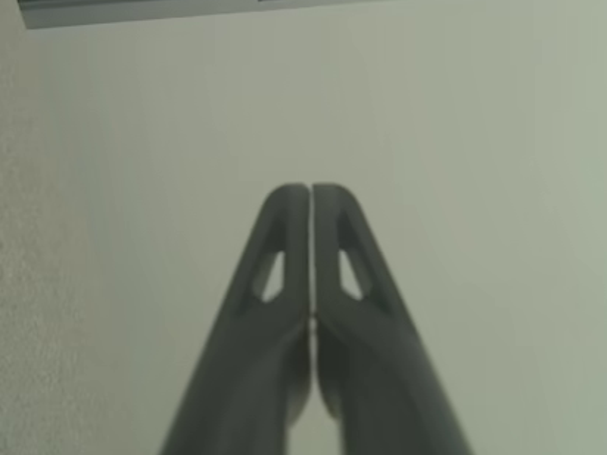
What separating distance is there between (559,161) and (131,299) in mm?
508

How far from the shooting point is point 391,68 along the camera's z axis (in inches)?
27.80

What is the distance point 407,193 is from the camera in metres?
0.789

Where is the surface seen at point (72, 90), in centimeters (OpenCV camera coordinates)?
(-22.9, -13.9, 71.9)

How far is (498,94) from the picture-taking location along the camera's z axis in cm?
72.3

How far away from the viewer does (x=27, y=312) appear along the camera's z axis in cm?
33.9

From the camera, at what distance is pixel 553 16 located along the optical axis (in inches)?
26.61

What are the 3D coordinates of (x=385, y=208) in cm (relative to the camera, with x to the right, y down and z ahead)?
(9.0, -2.4, 79.5)

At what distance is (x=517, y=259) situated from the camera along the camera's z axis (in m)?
0.840

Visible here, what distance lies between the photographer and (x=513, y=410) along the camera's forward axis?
979 mm

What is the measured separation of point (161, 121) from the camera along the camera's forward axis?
0.738 meters

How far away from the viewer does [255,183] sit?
2.542 ft

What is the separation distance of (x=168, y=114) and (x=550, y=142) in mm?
399

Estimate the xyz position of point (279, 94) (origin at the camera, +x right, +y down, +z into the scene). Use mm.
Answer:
(-24, -136, 722)
